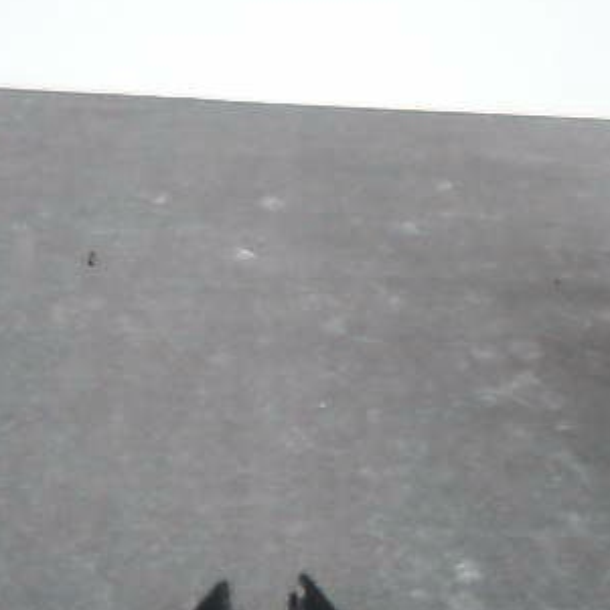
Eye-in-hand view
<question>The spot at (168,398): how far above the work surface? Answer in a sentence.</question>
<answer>Relative to the work surface, the height of the spot at (168,398) is 0 millimetres.</answer>
